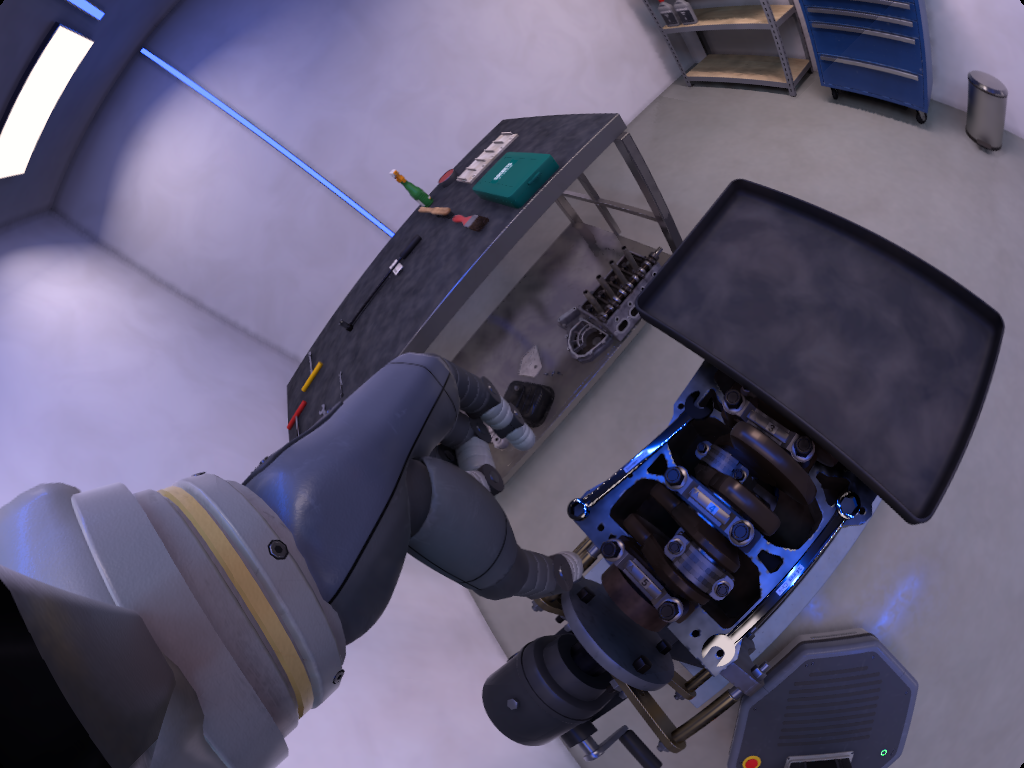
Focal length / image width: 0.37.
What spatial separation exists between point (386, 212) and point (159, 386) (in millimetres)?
1467

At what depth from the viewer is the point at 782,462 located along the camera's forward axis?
0.745ft

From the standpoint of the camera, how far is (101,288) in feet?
3.151

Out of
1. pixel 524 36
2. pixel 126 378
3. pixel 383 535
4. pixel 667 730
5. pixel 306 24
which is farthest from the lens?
pixel 524 36

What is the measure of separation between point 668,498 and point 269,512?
33.0 centimetres

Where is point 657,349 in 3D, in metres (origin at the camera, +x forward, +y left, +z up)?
(1.470, -0.587, 0.139)

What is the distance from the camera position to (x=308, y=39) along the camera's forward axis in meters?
1.162

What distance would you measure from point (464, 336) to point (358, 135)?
1.332 meters

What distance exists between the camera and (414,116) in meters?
1.683

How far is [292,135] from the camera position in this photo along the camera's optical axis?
1.430 meters

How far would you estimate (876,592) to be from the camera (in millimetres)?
630

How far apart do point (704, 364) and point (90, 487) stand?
1333 mm

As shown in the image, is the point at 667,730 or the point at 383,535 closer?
the point at 383,535

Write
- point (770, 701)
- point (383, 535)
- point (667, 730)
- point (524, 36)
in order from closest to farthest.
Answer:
1. point (383, 535)
2. point (667, 730)
3. point (770, 701)
4. point (524, 36)

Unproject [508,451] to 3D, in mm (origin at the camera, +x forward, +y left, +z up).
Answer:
(1588, 15, -282)

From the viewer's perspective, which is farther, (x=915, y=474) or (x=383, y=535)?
(x=915, y=474)

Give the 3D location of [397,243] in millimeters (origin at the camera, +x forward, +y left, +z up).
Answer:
(1492, 481, 591)

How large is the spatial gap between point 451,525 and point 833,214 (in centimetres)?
37.9

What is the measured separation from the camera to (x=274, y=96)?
1262mm

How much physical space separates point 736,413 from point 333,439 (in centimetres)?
29.9

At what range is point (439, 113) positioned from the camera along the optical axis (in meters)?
1.733

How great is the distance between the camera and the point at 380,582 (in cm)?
7.3

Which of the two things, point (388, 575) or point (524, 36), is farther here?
point (524, 36)
